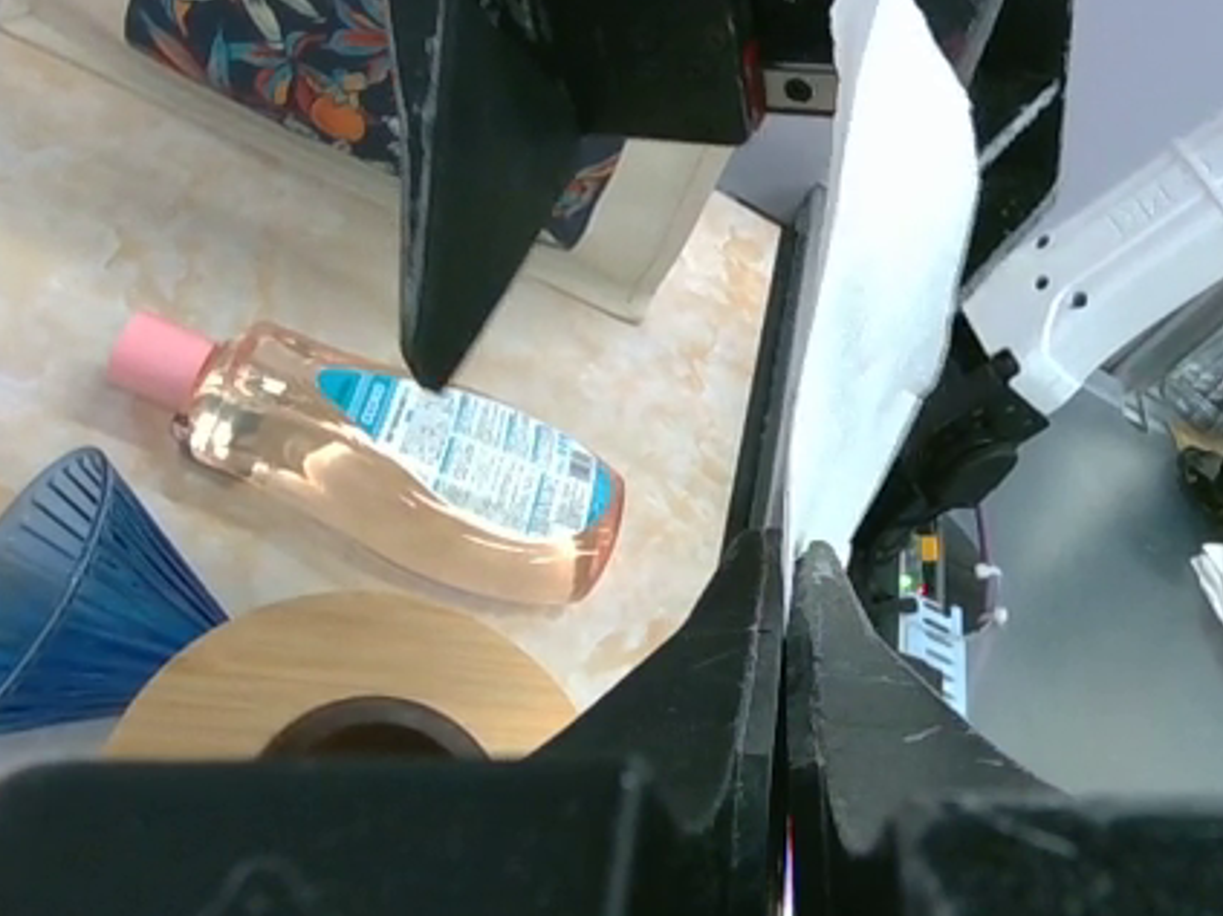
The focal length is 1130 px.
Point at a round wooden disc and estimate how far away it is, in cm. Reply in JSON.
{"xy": [302, 654], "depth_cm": 26.9}
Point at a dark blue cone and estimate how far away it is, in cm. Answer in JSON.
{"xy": [76, 596], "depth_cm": 31.6}
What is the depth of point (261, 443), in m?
0.430
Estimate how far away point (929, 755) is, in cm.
8.0
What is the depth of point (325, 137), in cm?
54.9
